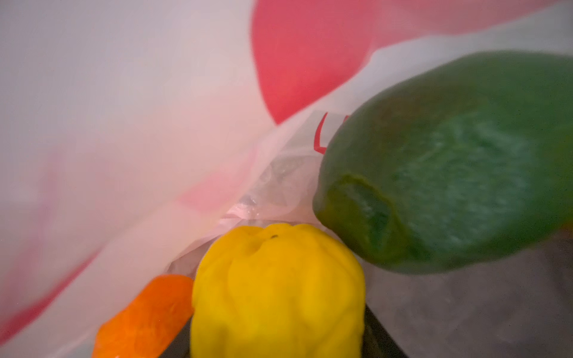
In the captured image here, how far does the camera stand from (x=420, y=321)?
0.095 metres

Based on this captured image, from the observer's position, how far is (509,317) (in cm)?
8.4

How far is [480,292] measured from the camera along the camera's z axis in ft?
0.292

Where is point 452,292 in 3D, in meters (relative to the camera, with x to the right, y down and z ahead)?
(0.079, 0.050, 0.092)

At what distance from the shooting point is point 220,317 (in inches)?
2.42

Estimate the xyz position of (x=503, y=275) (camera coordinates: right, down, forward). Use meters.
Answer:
(0.096, 0.040, 0.087)

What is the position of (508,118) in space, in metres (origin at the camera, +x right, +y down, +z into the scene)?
(0.055, -0.013, 0.048)

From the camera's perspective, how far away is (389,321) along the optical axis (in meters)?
0.099

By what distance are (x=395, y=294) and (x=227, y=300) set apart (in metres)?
0.084

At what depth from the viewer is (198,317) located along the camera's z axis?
0.065 meters

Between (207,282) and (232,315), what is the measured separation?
0.015 metres

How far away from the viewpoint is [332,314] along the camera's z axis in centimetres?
6.3

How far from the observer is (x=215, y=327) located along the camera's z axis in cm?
6.1

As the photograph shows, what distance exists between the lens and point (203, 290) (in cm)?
6.9

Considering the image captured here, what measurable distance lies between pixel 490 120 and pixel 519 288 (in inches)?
3.29
